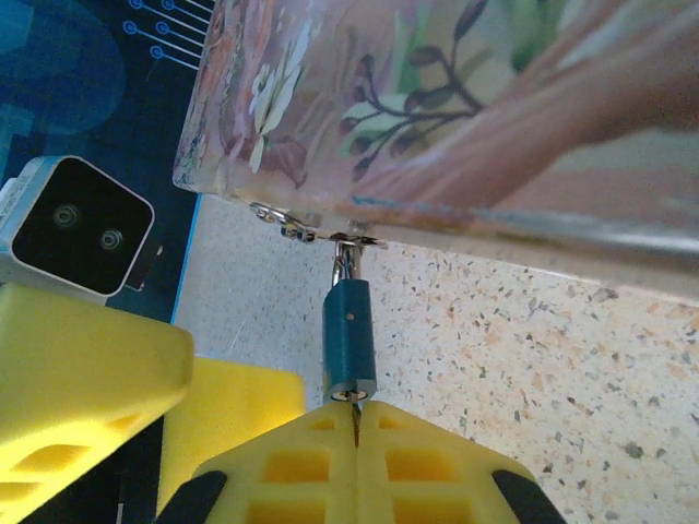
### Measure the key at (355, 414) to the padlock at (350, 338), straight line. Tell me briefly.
Around 1.6 centimetres, point to point.

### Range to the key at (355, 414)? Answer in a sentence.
The key at (355, 414) sits about 8.4 centimetres away.

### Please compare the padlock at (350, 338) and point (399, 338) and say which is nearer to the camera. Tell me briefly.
Going with the padlock at (350, 338).

